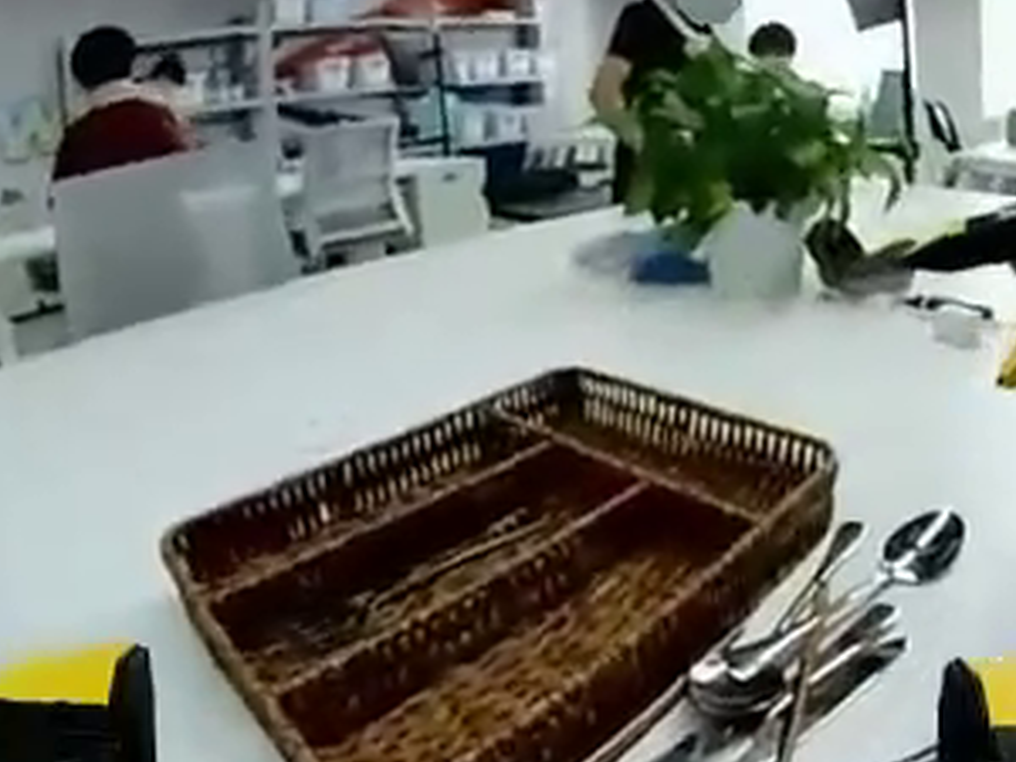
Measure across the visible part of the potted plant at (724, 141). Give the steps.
Real size ≈ 28.9 cm
Edges: (653, 78), (818, 224)
Size in pixels = √((818 - 653)² + (224 - 78)²) = 220 px
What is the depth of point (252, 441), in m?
0.60
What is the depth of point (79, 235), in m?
1.03
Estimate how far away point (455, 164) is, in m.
3.05
